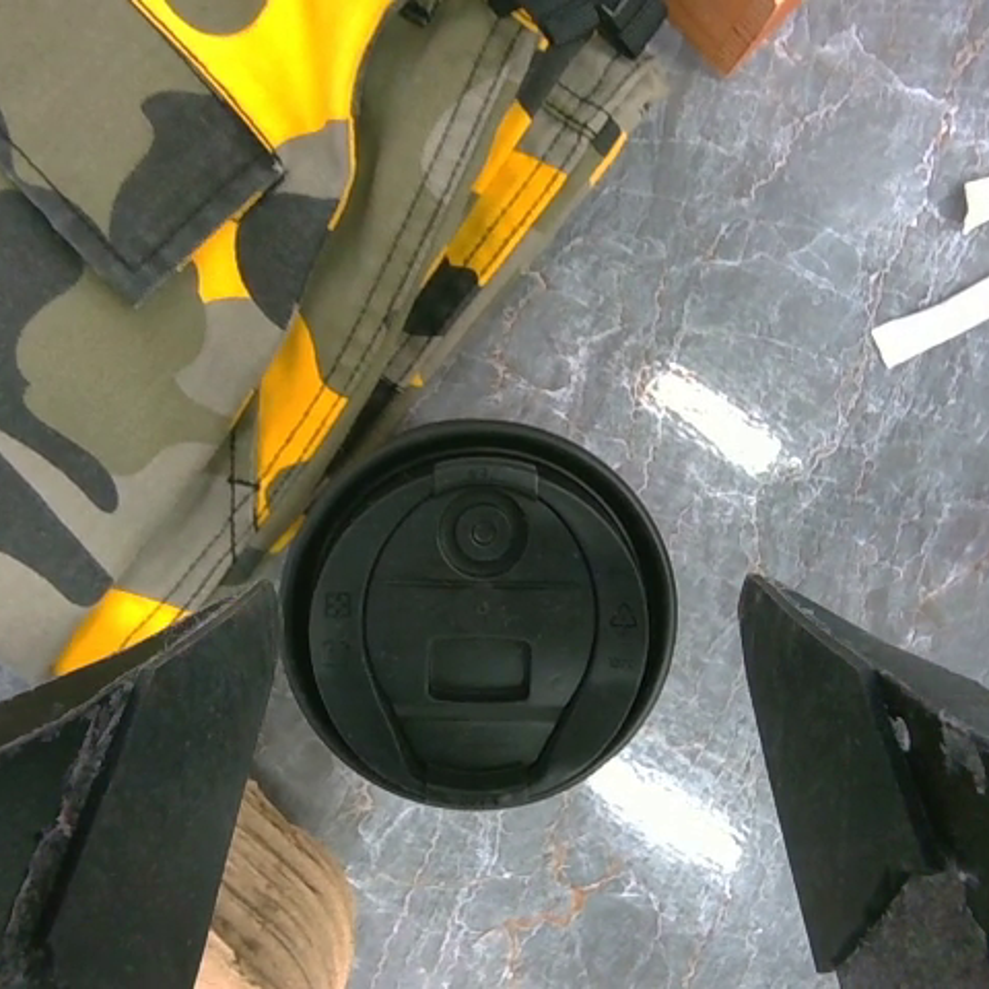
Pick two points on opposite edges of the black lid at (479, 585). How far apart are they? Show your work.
Actual span: about 8.2 cm
Endpoints: (479, 421), (479, 808)
Span in pixels = 808 - 421 = 387 px
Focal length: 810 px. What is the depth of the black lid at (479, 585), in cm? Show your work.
Distance from the camera = focal length * actual span / span in pixels = 810 * 8.2 / 387 = 17.2 cm
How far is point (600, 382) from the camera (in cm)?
26.8
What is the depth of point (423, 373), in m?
0.252
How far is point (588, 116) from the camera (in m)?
0.235
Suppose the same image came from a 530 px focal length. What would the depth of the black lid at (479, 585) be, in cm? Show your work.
Distance from the camera = focal length * actual span / span in pixels = 530 * 8.2 / 387 = 11.2 cm
